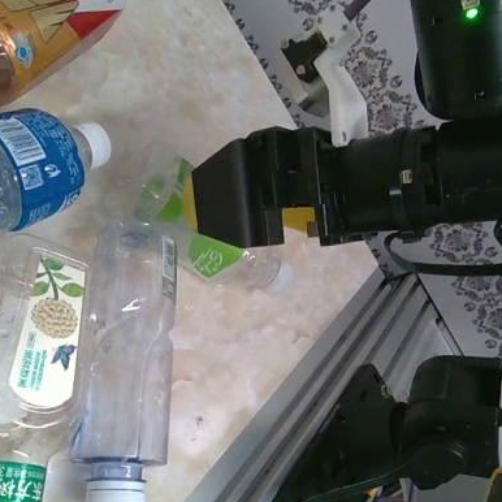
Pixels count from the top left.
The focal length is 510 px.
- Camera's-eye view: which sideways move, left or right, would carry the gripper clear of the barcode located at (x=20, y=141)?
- Right.
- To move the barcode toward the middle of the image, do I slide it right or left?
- Right.
